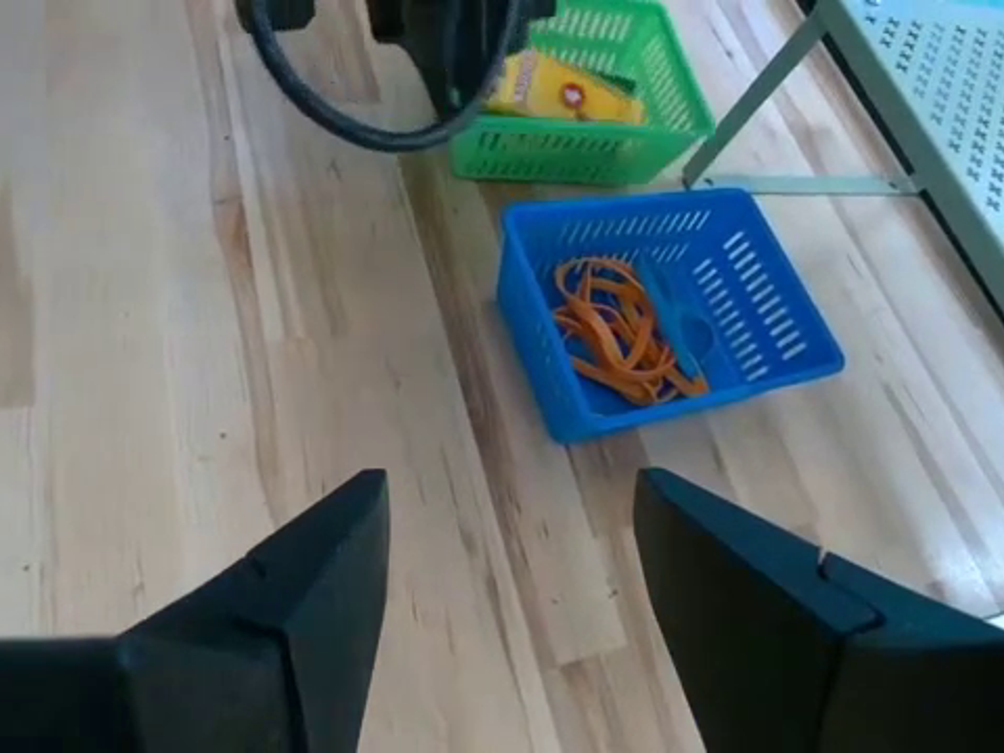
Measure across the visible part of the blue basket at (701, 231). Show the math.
Actual span ≈ 15.2 cm
Edge pixels: (511, 332), (789, 262)
Span in pixels = √((789 − 511)² + (332 − 262)²) = 287 px
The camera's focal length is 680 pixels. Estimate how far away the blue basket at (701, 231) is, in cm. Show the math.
Depth = focal length × actual span / span in pixels = 680 × 15.2 / 287 = 36.0 cm
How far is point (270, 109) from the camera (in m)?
0.376
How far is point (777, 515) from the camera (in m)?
0.347
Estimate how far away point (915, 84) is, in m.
0.308
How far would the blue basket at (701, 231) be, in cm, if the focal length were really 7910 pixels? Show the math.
Depth = focal length × actual span / span in pixels = 7910 × 15.2 / 287 = 418.9 cm
